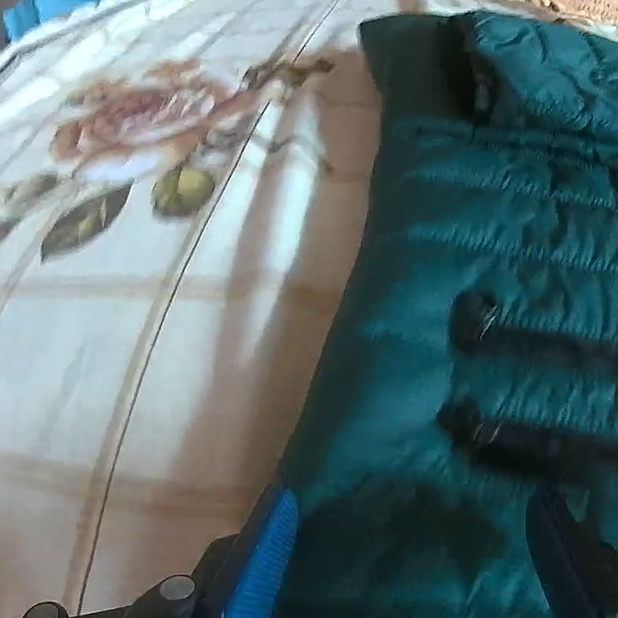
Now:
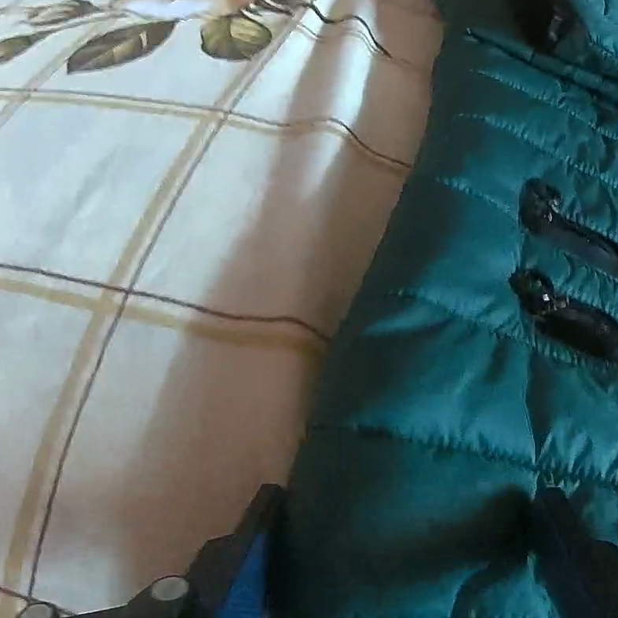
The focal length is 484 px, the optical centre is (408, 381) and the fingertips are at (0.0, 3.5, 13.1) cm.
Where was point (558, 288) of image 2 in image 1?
[494, 415]
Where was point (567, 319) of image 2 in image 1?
[504, 448]
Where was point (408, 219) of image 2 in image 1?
[322, 387]
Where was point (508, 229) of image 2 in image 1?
[433, 363]
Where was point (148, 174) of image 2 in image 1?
[116, 361]
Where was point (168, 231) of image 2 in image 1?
[135, 417]
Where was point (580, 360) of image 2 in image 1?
[521, 489]
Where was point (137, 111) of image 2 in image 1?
[101, 293]
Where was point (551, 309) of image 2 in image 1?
[484, 442]
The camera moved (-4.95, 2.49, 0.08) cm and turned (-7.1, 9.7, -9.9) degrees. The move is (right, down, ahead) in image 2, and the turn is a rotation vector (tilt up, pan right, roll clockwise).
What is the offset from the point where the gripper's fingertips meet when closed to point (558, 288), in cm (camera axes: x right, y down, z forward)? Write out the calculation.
Same point in image 1: (494, 415)
Lens distortion: small
Without the rotation = (494, 415) rotated by (7.1, -9.7, 9.9) degrees = (410, 362)
Disparity in x = 410 - 558 = -148 px
Pixels from centre = 410 - 408 = 2 px
Depth = (focal length * move right - pixels from centre * move ahead) / disparity = (484 * (-4.95) - 2 * 0.08) / (-148) = (-2395.8 - 0.16) / (-148) = -2395.96 / (-148) = 16.2 cm
Right of the camera: about 5.3 cm
Down from the camera: about -3.3 cm
Offset = (right, down, depth) - fingertips = (5.3, -3.3, 16.2) - (0.0, 3.5, 13.1) = (5.3, -6.8, 3.1) cm
Between the fingers? no
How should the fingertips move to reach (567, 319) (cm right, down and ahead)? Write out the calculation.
Same point in image 1: (504, 448)
Lens distortion: small
Without the rotation = (504, 448) rotated by (7.1, -9.7, 9.9) degrees = (413, 395)
Disparity in x = 413 - 567 = -154 px
Pixels from centre = 413 - 408 = 5 px
Depth = (focal length * move right - pixels from centre * move ahead) / disparity = (484 * (-4.95) - 5 * 0.08) / (-154) = (-2395.8 - 0.4) / (-154) = -2396.2 / (-154) = 15.6 cm
Right of the camera: about 5.3 cm
Down from the camera: about -2.1 cm
Offset = (right, down, depth) - fingertips = (5.3, -2.1, 15.6) - (0.0, 3.5, 13.1) = (5.3, -5.6, 2.5) cm
Between the fingers? no
